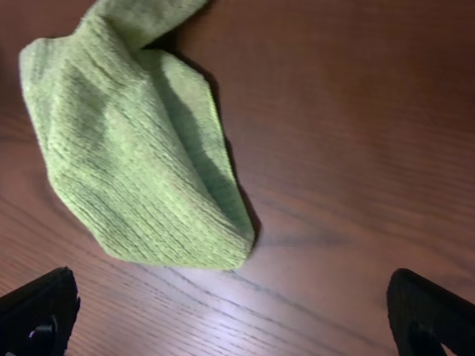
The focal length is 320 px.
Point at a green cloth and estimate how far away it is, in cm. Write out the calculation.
Location: (122, 105)
Endpoints: (45, 160), (219, 123)
Apparent span = √((219 − 45)² + (160 − 123)²) = 178 px
Physical span ≈ 14.1 cm
Depth = focal length × physical span ÷ apparent span = 320 × 14.1 ÷ 178 = 25.3 cm
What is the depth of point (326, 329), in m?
0.237
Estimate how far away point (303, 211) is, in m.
0.240
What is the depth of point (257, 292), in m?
0.253
